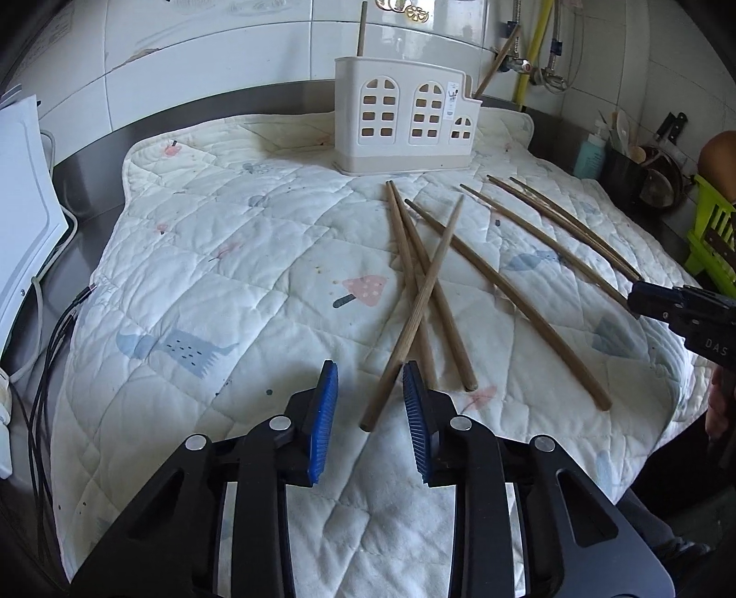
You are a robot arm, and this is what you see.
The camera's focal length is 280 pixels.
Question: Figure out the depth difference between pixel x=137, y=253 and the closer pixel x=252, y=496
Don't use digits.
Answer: Fifteen centimetres

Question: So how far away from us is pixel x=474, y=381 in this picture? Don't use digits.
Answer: Thirteen centimetres

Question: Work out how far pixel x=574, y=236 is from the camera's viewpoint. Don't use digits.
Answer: Twenty-five centimetres

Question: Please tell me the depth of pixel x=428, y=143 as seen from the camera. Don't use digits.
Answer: Thirty-one centimetres

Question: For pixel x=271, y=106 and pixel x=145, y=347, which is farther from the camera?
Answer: Pixel x=271, y=106

